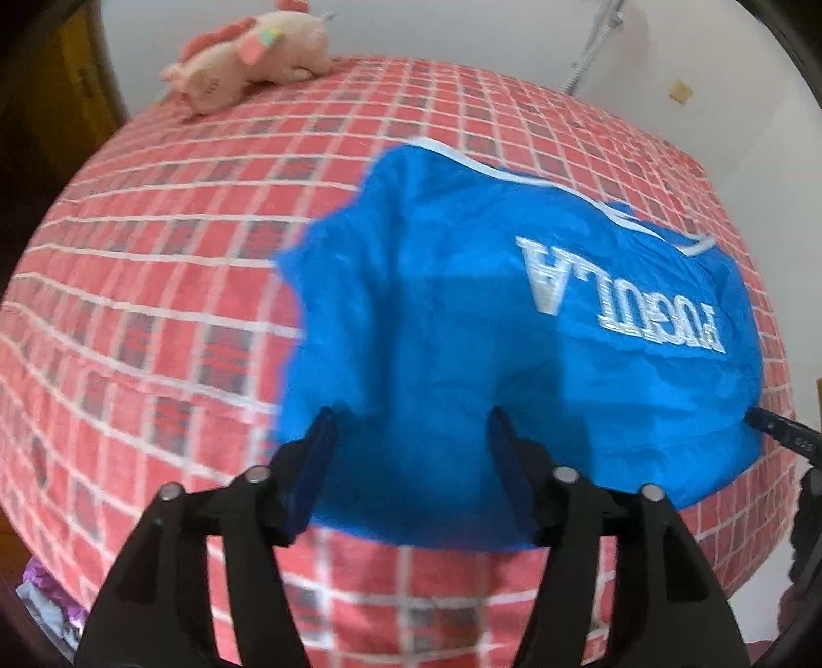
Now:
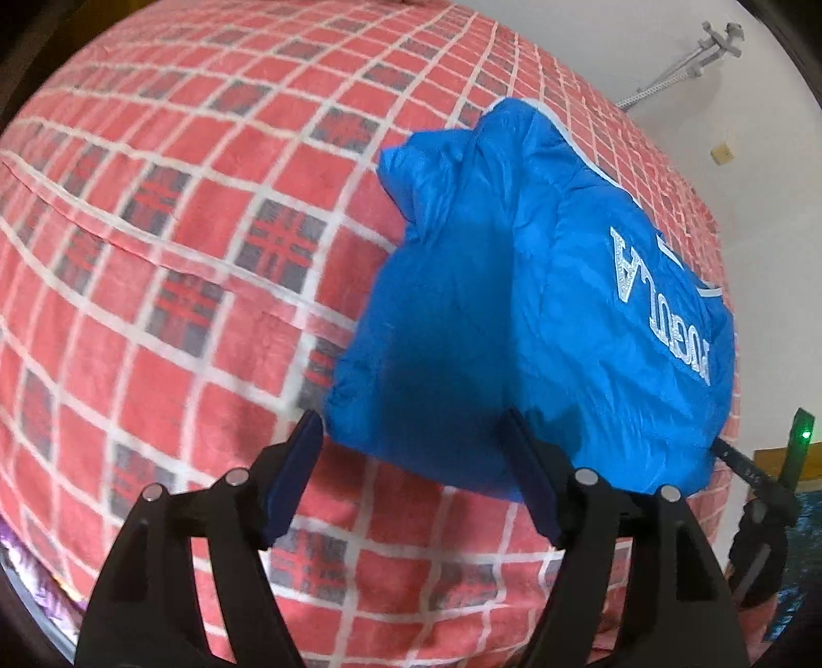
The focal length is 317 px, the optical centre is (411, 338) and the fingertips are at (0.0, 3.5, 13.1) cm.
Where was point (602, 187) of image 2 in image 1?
[513, 196]
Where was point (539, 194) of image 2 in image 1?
[424, 239]
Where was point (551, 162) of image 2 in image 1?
[440, 197]
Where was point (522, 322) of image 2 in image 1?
[405, 383]
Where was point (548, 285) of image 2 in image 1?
[435, 335]
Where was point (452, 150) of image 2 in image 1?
[323, 236]
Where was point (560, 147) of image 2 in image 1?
[452, 176]
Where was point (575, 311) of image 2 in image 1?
[473, 351]
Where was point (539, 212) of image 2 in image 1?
[426, 259]
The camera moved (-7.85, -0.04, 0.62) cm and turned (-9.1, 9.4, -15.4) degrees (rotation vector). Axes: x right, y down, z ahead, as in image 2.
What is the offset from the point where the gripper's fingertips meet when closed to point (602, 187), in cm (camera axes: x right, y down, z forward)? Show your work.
Same point in image 1: (513, 196)
Lens distortion: too large to triangulate
Depth by eye ≈ 17.9 cm
Right of the camera ≈ 13.8 cm
Down from the camera ≈ -10.9 cm
Offset = (right, down, depth) − fingertips = (13.8, -10.9, 17.9) − (0.0, 3.5, 13.1) = (13.8, -14.4, 4.8) cm
Would the fingertips close on that exact spot? no
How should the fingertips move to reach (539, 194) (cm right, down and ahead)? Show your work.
Same point in image 1: (424, 239)
Lens distortion: too large to triangulate
Depth by eye ≈ 16.1 cm
Right of the camera ≈ 7.5 cm
Down from the camera ≈ -8.4 cm
Offset = (right, down, depth) − fingertips = (7.5, -8.4, 16.1) − (0.0, 3.5, 13.1) = (7.5, -11.9, 3.0) cm
Would the fingertips close on that exact spot? no
